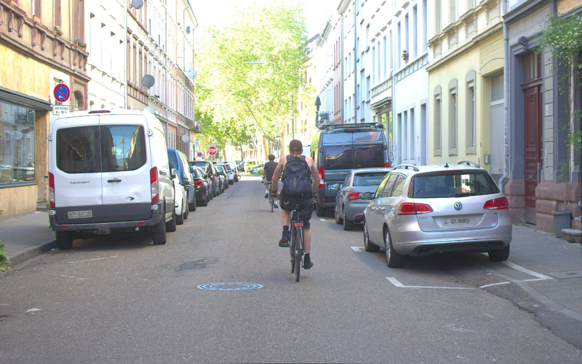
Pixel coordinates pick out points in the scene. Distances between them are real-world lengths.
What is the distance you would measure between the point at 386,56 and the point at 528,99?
26.8 m

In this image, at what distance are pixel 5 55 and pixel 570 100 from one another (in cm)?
1301

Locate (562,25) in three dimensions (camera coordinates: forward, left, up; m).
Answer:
(18.51, -4.87, 2.69)

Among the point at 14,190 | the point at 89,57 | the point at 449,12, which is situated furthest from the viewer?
the point at 89,57

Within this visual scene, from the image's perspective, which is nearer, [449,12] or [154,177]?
[154,177]

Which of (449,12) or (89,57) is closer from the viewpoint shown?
(449,12)

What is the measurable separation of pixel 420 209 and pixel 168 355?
6.70 metres

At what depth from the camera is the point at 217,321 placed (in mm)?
9594

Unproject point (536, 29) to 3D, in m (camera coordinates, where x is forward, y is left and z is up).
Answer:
(21.74, -5.19, 3.08)

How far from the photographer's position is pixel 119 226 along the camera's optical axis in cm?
1834

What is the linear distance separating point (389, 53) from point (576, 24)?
104 feet

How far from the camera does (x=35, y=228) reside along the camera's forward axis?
73.0 ft

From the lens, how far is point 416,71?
1573 inches

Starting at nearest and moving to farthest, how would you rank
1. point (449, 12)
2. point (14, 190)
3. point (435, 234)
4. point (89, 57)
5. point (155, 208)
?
point (435, 234), point (155, 208), point (14, 190), point (449, 12), point (89, 57)

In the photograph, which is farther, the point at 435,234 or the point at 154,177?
the point at 154,177

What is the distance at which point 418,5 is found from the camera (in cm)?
3934

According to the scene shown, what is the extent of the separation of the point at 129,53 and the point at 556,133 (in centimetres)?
3017

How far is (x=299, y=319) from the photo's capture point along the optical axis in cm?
995

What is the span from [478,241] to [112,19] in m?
29.5

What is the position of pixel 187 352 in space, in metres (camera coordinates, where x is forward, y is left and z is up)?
(8.27, 0.81, -1.38)

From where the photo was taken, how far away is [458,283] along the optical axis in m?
13.7

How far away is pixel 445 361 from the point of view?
8100mm

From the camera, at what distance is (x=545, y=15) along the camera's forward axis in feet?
69.2
